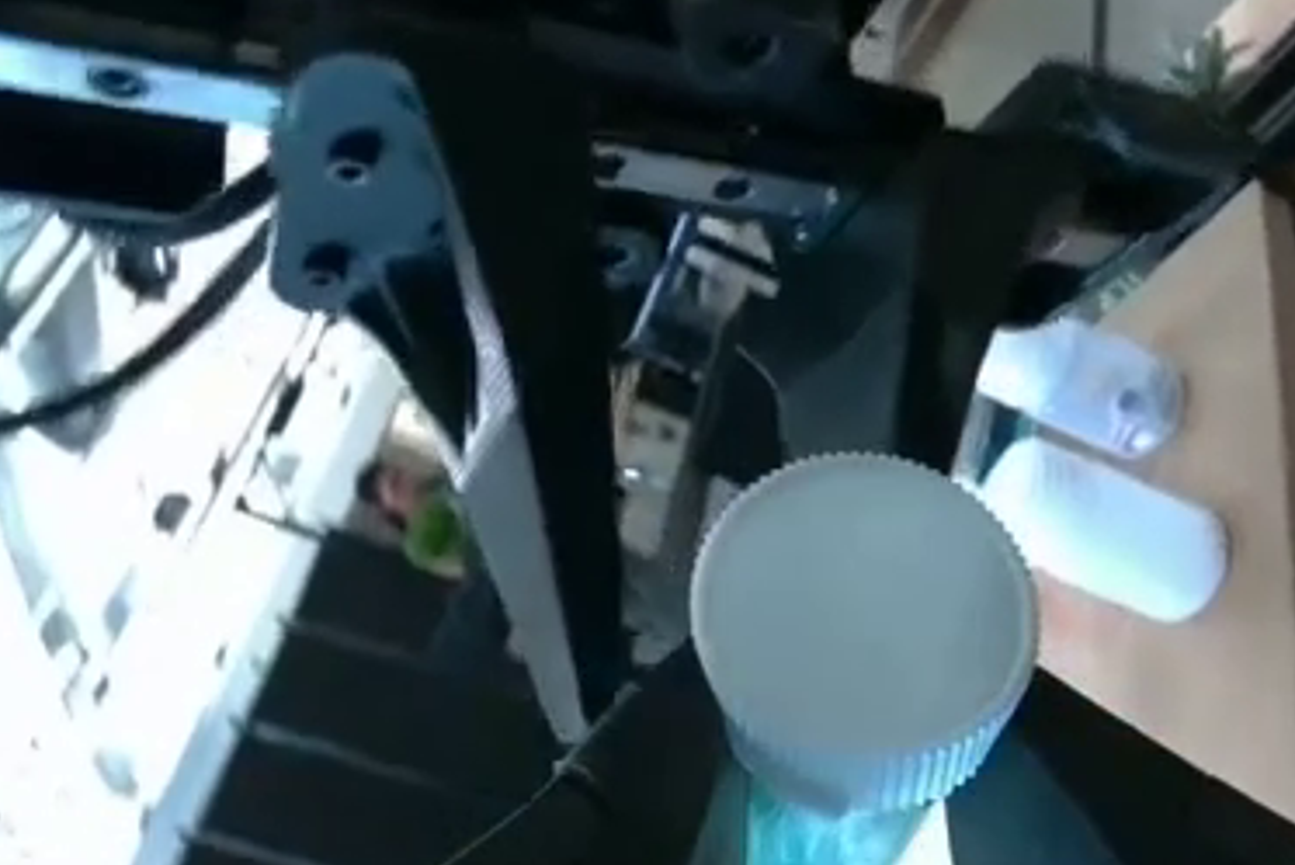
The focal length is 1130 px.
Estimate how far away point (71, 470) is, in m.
3.47
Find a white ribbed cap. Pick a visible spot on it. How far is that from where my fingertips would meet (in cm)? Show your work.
Where the fingertips would meet: at (865, 690), depth ~ 11.0 cm
White ribbed cap: at (855, 640), depth ~ 8.3 cm
Ahead = object depth - fingertip depth = 8.3 - 11.0 = -2.7 cm
Right of the fingertips ~ -0.3 cm
Down from the fingertips ~ -0.8 cm
Straight-line distance = sqrt(ahead**2 + right**2 + down**2) = sqrt((-2.7)**2 + (-0.3)**2 + (-0.8)**2) = 2.8 cm
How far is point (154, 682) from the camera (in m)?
3.53
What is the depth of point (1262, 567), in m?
0.29
